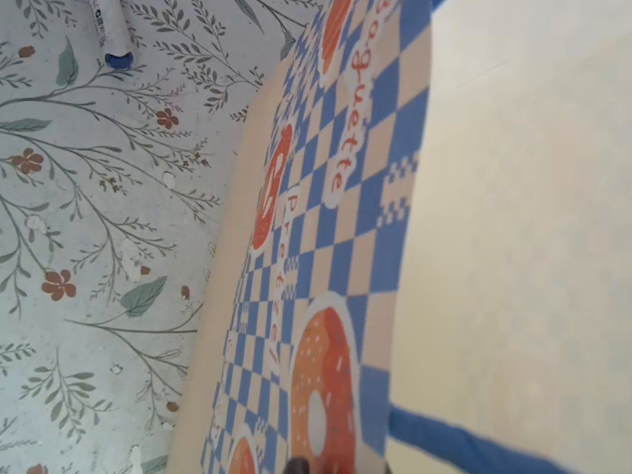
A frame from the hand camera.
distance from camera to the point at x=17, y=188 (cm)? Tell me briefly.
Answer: The range from the camera to the point at x=17, y=188 is 29.5 cm.
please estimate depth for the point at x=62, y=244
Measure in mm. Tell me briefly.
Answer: The point at x=62, y=244 has a depth from the camera of 301 mm.
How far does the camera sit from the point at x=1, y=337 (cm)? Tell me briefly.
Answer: The point at x=1, y=337 lies at roughly 28.3 cm from the camera.
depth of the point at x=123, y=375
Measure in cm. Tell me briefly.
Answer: The distance from the camera to the point at x=123, y=375 is 30.5 cm.
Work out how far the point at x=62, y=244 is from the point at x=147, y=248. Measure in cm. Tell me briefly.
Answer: Taking depth into account, the point at x=62, y=244 and the point at x=147, y=248 are 5.0 cm apart.
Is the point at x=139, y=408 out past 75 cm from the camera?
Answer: No.
